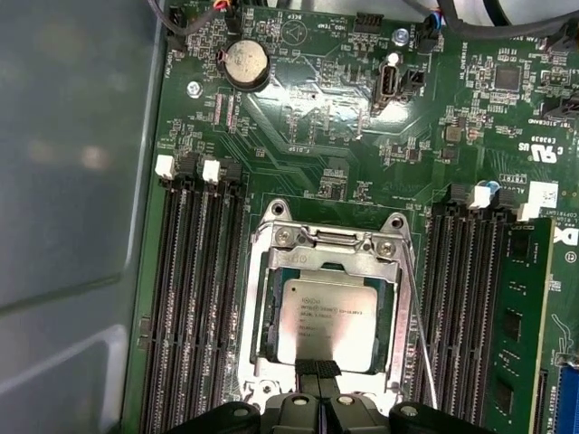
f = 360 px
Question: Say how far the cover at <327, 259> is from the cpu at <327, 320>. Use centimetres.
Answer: 2.7 cm

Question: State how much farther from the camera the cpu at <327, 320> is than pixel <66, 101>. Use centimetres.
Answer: 4.8 cm

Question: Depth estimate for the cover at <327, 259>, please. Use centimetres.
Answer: 16.1 cm

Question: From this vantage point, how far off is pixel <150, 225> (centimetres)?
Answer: 16.8 cm

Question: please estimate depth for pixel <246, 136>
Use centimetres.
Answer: 17.0 cm

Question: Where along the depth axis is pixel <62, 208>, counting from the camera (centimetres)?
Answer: 11.6 cm

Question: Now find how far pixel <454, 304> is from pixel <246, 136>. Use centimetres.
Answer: 12.4 cm

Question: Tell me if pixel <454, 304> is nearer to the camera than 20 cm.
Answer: Yes

